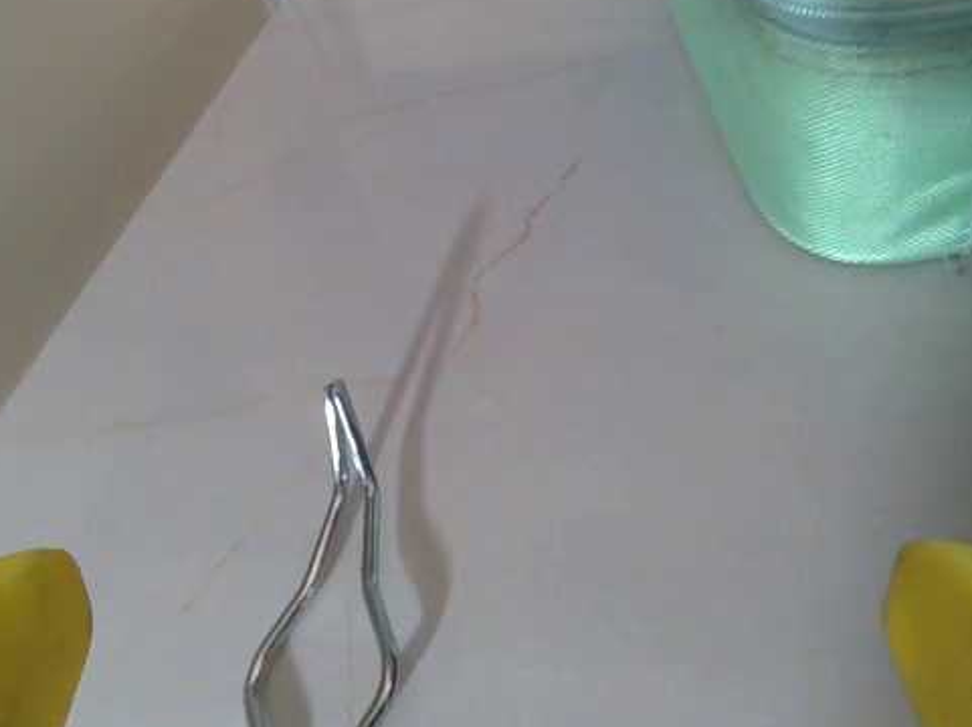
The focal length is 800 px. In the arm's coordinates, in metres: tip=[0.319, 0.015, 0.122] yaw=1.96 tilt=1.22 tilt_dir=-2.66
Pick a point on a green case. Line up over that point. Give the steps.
Green case: at (833, 71)
Spot straight below the gripper: below the picture
Error right in the picture ≈ 0.080 m
Error up in the picture ≈ 0.132 m
Picture right, in the arm's axes = (cos(yaw), sin(yaw)) = (cos(1.96), sin(1.96)) = (-0.379, 0.925)
Picture up, in the arm's axes = (-sin(yaw), cos(yaw)) = (-0.925, -0.379)
Move = error right · picture right + error up · picture up = 0.080 · (-0.379, 0.925) + 0.132 · (-0.925, -0.379) = (-0.152, 0.024) m
Goal = tip + move = (0.319, 0.015) + (-0.152, 0.024) = (0.167, 0.039) m
Length of the move = √((-0.152)² + 0.024²) = 0.154 m
Lined up already (within 0.02 m)? 0.154 ≥ 0.02, so no
